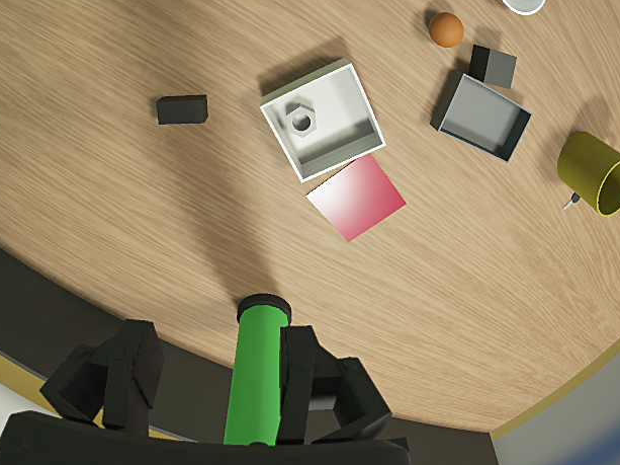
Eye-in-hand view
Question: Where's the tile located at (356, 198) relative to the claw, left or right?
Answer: Right.

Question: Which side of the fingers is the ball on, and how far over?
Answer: Right: 7.9 inches.

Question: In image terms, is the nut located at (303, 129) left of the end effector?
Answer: No.

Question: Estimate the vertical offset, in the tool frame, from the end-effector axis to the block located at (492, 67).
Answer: Up: 3.3 inches.

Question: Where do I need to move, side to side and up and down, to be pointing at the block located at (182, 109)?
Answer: Left: 3.0 inches, then up: 0.6 inches.

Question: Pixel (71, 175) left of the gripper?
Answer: Yes.

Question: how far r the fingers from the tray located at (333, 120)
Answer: Roughly 12.6 inches.

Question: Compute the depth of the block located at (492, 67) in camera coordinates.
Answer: Roughly 12.4 inches.

